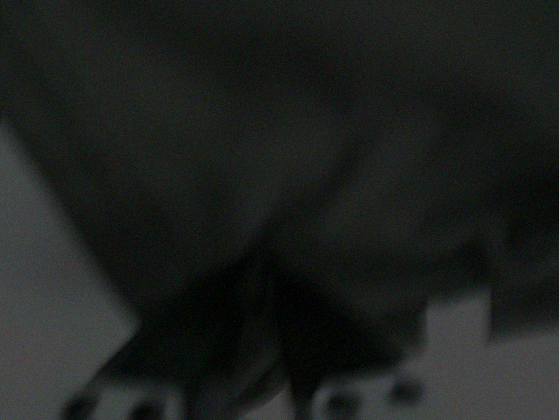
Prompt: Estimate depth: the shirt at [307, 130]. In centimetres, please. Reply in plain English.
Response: The shirt at [307, 130] appears at a camera distance of 10.6 centimetres.

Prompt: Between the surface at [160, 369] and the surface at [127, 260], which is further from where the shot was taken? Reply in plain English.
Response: Depth comparison of the surface at [127, 260] and the surface at [160, 369]: the farther is the surface at [127, 260].

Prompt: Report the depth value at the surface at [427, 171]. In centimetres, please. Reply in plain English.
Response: The range from the camera to the surface at [427, 171] is 11.9 centimetres.

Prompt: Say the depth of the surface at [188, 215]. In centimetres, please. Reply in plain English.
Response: The distance from the camera to the surface at [188, 215] comes out to 11.3 centimetres.

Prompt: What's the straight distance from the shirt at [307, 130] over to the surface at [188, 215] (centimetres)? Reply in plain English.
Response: The straight-line distance between the shirt at [307, 130] and the surface at [188, 215] is 4.1 centimetres.

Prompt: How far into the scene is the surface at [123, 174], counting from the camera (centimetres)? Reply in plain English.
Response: The surface at [123, 174] sits 10.7 centimetres from the camera.

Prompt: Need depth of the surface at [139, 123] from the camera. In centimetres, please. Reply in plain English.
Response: The surface at [139, 123] sits 10.3 centimetres from the camera.

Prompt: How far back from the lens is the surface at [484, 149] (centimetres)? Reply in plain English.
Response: The surface at [484, 149] appears at a camera distance of 11.7 centimetres.

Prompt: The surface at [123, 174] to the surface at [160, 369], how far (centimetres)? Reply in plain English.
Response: The surface at [160, 369] lies at a distance from the surface at [123, 174] of about 5.3 centimetres.

